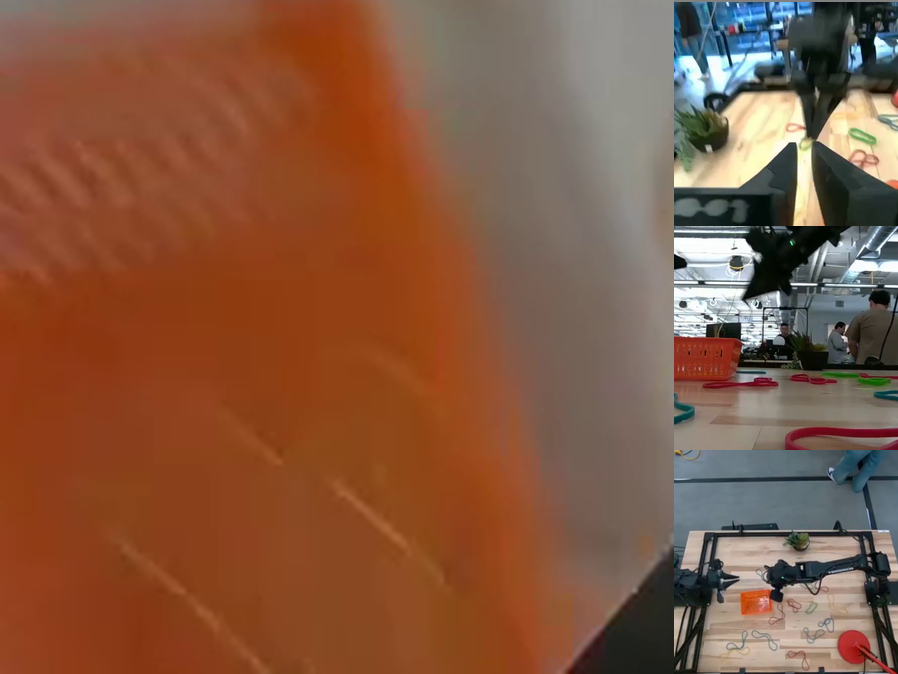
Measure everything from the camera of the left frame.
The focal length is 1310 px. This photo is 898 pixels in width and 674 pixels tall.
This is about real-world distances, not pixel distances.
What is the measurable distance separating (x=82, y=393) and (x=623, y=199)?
0.12 m

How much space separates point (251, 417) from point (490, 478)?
0.166 feet

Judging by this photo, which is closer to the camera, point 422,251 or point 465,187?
point 422,251

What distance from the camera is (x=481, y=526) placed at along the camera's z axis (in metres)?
0.25

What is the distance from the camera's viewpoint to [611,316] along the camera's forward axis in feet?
0.89

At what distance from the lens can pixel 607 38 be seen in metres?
0.31

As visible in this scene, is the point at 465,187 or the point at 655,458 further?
the point at 465,187

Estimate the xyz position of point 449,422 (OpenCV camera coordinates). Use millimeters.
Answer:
(23, 17, 260)

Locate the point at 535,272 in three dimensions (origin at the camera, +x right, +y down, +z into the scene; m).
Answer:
(0.043, -0.014, 0.282)

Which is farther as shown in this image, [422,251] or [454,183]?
[454,183]

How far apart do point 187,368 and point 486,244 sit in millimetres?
68

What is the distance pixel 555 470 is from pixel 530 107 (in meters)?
0.09

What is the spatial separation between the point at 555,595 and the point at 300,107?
0.11m

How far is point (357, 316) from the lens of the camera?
0.28 metres

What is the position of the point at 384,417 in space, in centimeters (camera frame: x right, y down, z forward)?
(1.1, 1.6, 26.7)

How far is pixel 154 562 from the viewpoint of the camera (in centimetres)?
26.4

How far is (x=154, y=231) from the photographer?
0.28 meters

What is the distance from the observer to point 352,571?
0.25m

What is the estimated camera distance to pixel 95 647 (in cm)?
25.9

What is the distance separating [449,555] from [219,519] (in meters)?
0.05

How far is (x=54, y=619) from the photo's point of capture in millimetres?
263
